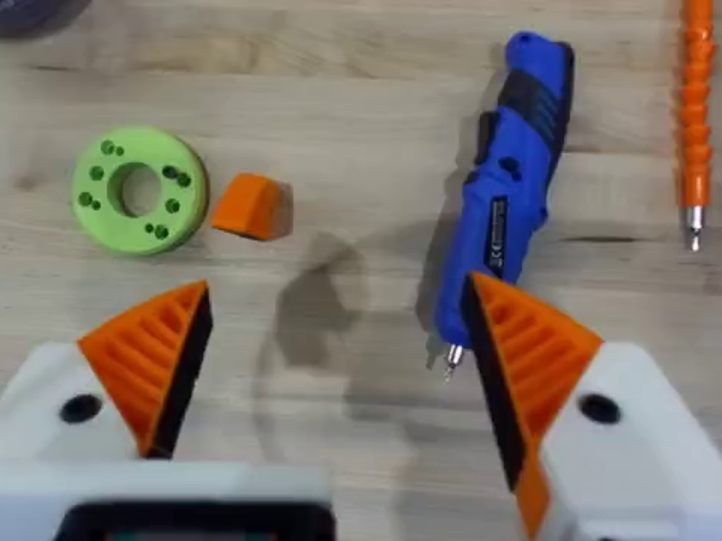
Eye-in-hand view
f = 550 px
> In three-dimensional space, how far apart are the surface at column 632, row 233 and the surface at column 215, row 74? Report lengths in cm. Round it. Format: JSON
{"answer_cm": 31}
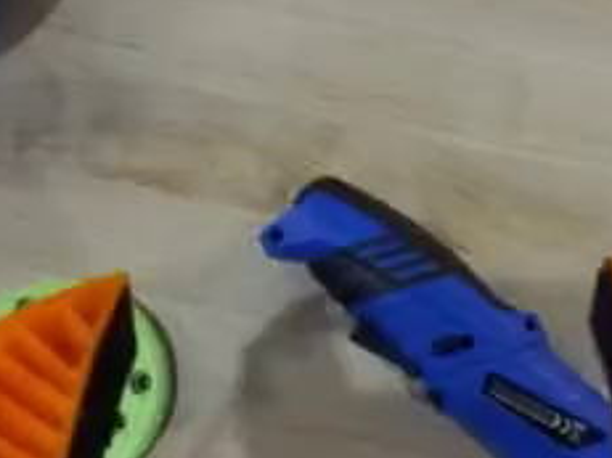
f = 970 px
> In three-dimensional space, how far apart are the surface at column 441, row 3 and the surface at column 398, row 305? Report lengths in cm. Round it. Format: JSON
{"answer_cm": 15}
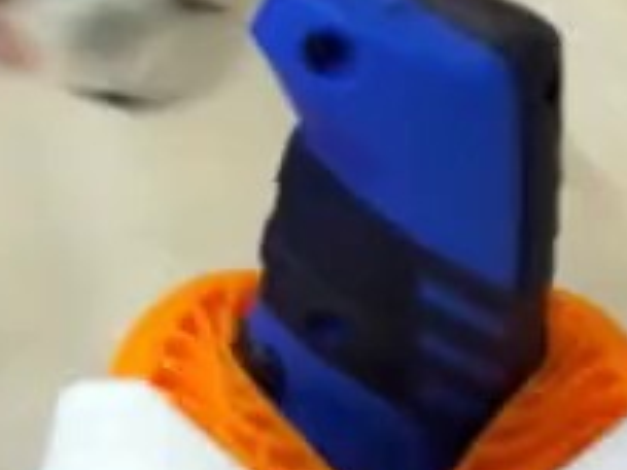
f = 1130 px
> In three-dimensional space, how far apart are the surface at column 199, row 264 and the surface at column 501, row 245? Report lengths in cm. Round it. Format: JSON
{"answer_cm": 51}
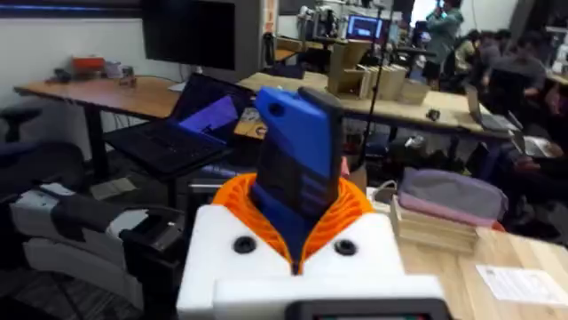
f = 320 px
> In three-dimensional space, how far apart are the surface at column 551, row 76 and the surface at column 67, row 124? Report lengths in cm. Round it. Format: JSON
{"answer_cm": 455}
